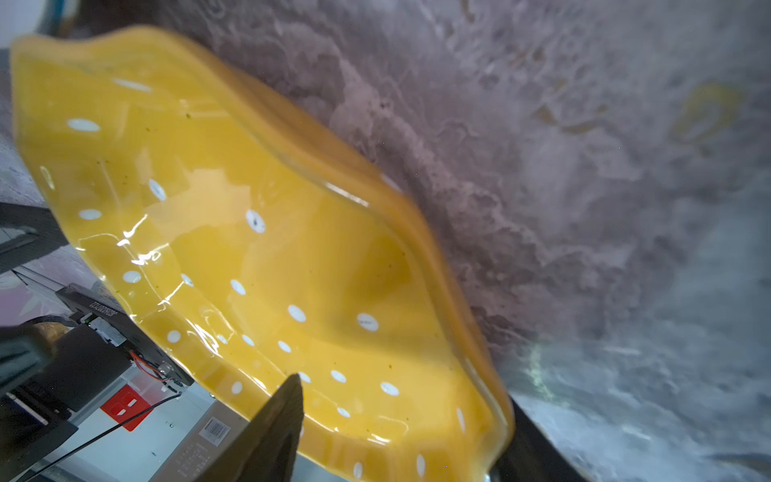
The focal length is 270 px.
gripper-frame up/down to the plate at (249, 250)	0.036 metres up
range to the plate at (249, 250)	0.106 metres
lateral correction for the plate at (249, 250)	0.054 metres left
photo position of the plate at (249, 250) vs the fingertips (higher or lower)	higher
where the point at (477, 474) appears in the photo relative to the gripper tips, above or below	below
